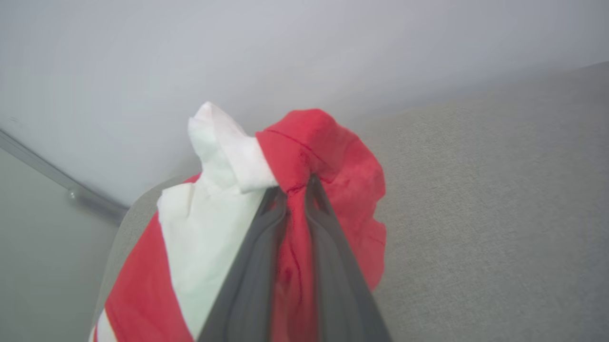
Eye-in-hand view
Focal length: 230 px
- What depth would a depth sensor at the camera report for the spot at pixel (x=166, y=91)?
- 42.0 centimeters
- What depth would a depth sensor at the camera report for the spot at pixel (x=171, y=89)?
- 41.8 centimeters
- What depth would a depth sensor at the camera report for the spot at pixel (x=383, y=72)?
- 44.1 centimeters
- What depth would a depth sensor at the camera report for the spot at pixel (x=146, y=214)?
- 35.2 centimeters
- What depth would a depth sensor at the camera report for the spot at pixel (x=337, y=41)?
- 39.2 centimeters
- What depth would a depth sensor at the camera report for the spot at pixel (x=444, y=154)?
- 30.7 centimeters
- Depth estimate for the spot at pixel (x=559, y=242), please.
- 21.1 centimeters
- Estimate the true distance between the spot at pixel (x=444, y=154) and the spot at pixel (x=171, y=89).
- 46.0 centimeters
